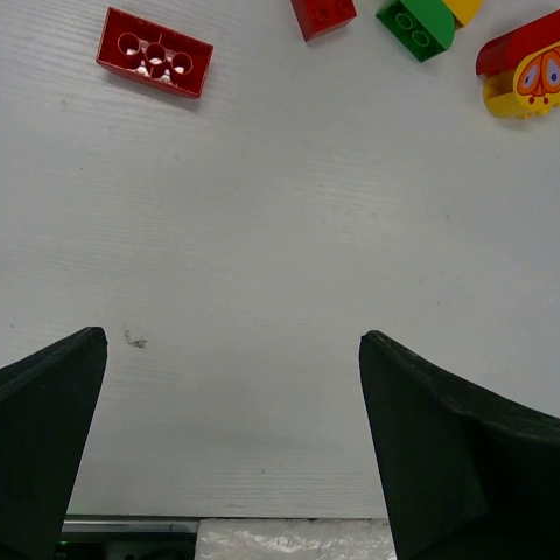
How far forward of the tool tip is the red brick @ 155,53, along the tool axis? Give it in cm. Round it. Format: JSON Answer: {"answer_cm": 20}
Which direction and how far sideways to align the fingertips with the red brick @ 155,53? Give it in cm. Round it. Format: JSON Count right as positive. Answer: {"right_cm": -5}
